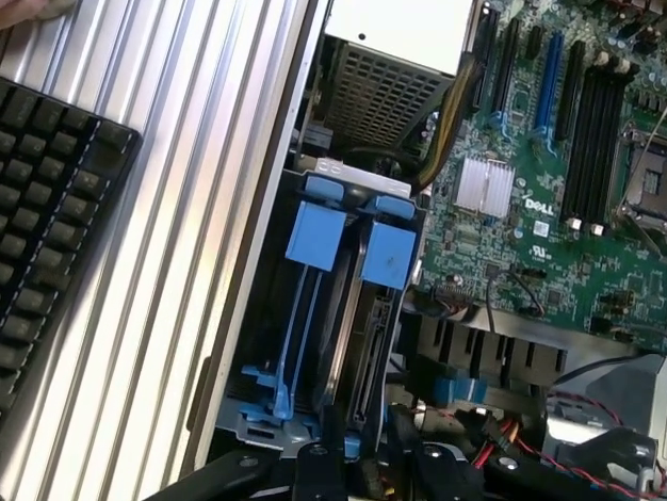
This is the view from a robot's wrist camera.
Give the depth of the spot at pixel 533,93 relative to the camera. (in cm) Round it.
About 36 centimeters.
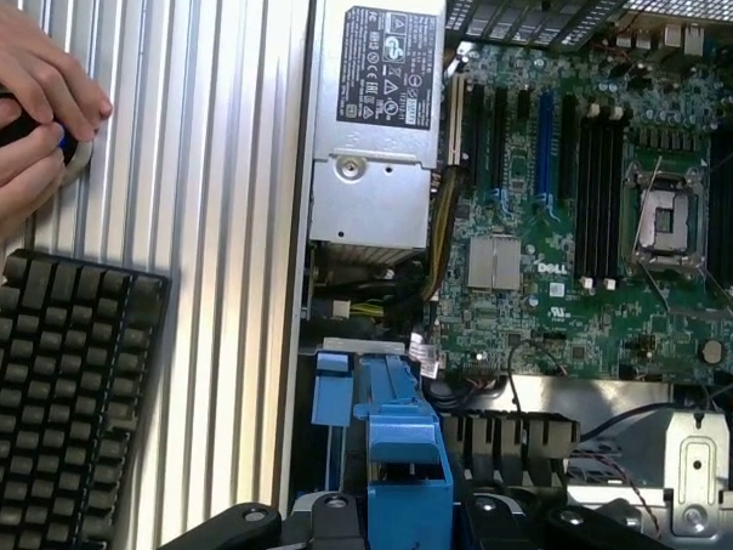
Give the depth of the spot at pixel 388,39 relative to the camera. (in cm) Round it.
About 26 centimeters.
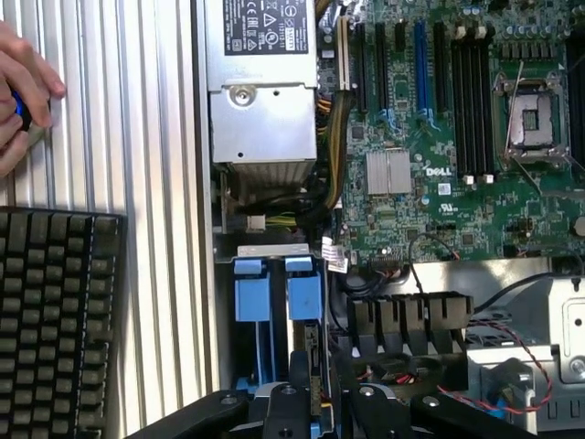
Give the depth of the spot at pixel 500,185 relative to the camera. (in cm) Round it.
About 37 centimeters.
